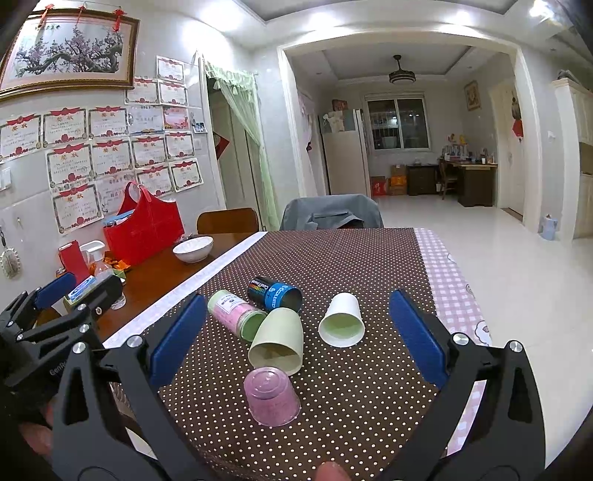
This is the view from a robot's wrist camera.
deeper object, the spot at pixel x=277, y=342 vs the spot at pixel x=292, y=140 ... spot at pixel x=292, y=140
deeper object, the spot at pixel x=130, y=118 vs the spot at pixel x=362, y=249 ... spot at pixel x=130, y=118
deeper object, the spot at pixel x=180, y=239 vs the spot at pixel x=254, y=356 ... spot at pixel x=180, y=239
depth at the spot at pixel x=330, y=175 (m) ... 3.962
